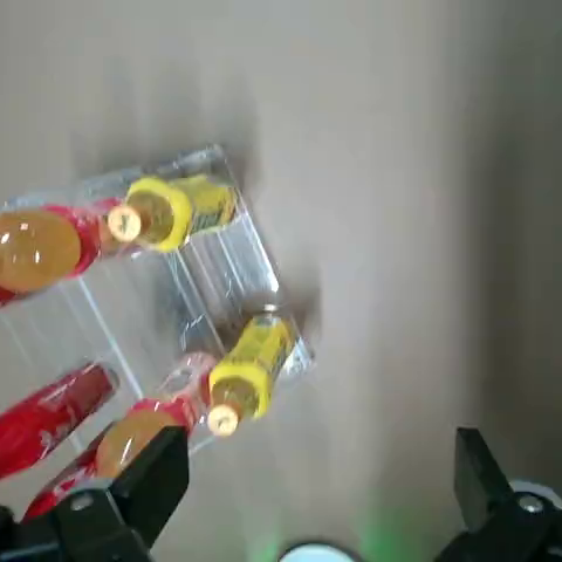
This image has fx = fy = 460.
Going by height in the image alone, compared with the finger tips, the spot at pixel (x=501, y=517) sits lower.
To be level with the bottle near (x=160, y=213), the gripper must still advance 25.7 centimeters.
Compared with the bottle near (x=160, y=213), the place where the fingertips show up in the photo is lower.
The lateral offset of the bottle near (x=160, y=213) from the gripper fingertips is 16.3 centimeters to the left.
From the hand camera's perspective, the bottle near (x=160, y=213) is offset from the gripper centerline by 8.4 centimeters up.
